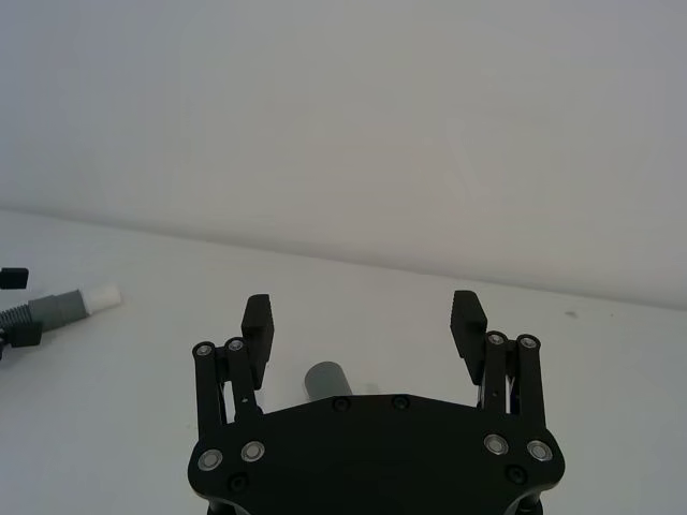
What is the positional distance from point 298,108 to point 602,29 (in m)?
0.271

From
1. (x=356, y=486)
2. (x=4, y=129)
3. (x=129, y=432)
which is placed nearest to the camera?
(x=356, y=486)

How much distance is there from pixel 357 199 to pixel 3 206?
1.651 feet

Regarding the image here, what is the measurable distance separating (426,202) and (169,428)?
1.027 ft

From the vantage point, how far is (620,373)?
1.129 feet

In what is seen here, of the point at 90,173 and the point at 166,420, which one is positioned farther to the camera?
the point at 90,173

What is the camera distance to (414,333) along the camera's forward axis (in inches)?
14.84

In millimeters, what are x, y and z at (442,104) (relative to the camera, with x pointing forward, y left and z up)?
(391, -90, 142)

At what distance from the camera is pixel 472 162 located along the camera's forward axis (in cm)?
41.3

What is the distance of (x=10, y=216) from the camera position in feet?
1.731

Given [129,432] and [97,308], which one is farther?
[97,308]

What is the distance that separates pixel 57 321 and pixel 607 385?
0.459 meters

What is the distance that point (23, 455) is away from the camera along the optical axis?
0.269m

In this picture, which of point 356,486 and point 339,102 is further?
point 339,102

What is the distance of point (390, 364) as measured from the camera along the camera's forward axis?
13.58 inches

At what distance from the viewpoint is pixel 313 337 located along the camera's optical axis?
36.7 cm

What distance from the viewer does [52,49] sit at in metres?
0.449

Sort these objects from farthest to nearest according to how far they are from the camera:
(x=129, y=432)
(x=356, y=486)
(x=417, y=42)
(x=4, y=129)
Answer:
(x=4, y=129) → (x=417, y=42) → (x=129, y=432) → (x=356, y=486)

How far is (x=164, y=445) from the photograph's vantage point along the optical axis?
0.279 meters

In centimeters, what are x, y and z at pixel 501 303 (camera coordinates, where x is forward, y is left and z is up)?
(41.8, -15.5, -4.5)

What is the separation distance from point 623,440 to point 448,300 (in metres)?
0.178

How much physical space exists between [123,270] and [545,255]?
0.447 m

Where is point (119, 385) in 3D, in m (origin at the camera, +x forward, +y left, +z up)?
(0.317, 0.171, -0.097)
